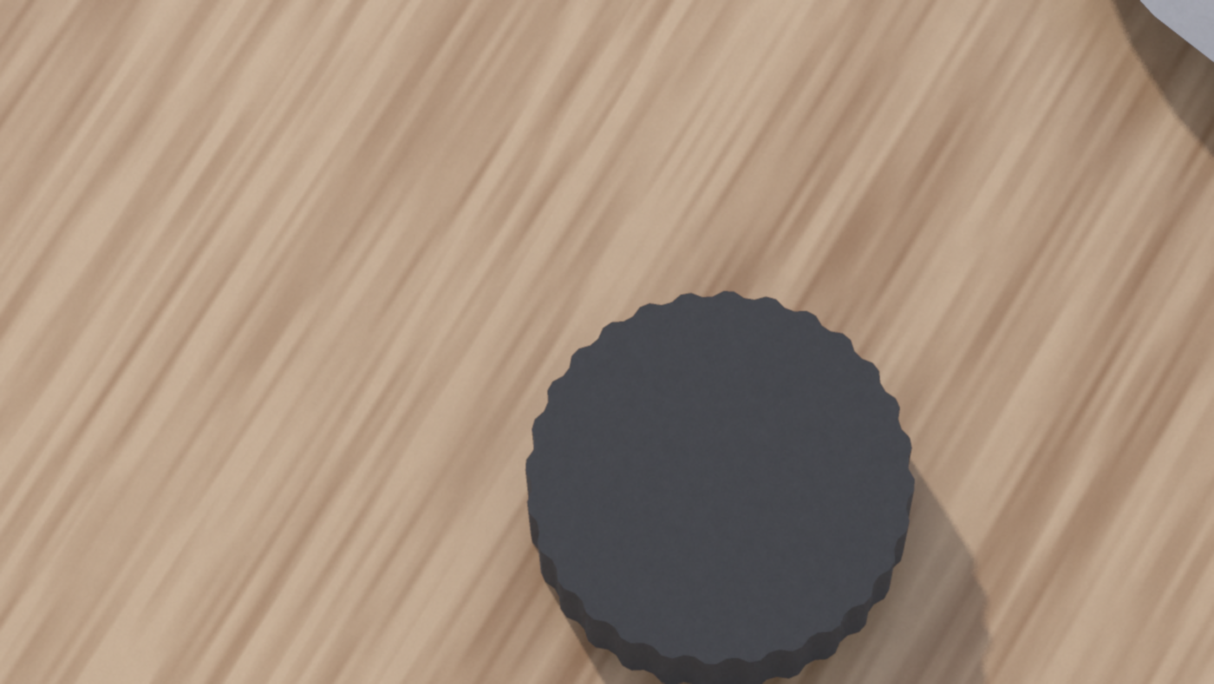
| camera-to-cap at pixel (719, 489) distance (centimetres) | 61.4 |
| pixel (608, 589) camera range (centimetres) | 60.9 |
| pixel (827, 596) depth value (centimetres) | 60.9 |
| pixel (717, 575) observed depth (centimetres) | 61.0 |
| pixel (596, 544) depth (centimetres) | 61.2 |
